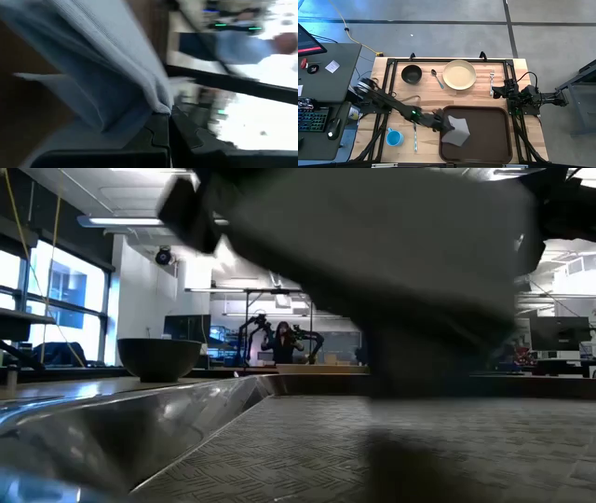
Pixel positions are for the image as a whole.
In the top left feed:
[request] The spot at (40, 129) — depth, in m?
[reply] 0.191 m
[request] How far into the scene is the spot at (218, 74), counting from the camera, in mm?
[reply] 497 mm
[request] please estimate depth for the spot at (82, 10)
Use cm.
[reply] 8.4 cm
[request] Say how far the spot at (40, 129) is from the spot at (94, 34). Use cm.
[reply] 15.6 cm
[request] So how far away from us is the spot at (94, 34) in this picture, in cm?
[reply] 8.9 cm
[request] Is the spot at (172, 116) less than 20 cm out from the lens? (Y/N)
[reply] Y
